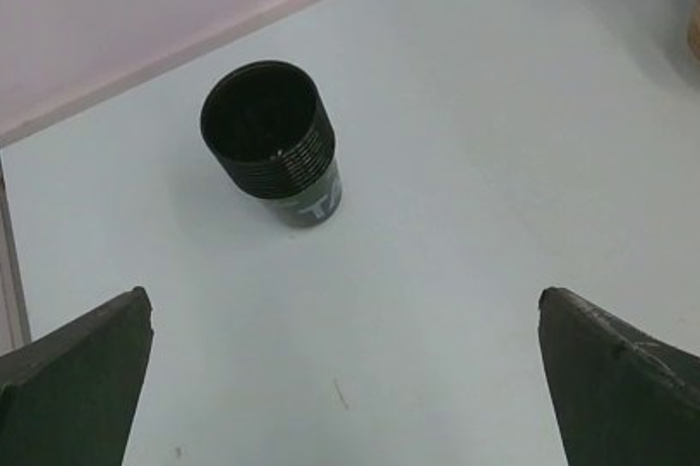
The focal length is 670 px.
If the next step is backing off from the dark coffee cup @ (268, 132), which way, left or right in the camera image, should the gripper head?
right

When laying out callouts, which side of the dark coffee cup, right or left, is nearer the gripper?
right

